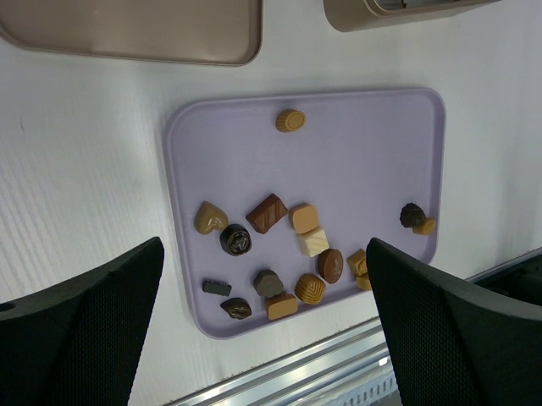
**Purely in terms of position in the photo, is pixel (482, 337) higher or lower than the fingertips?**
lower

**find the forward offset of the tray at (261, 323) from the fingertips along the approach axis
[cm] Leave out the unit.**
4.0

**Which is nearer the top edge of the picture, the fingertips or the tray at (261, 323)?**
the fingertips

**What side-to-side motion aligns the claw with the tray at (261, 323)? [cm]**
left by 0.7

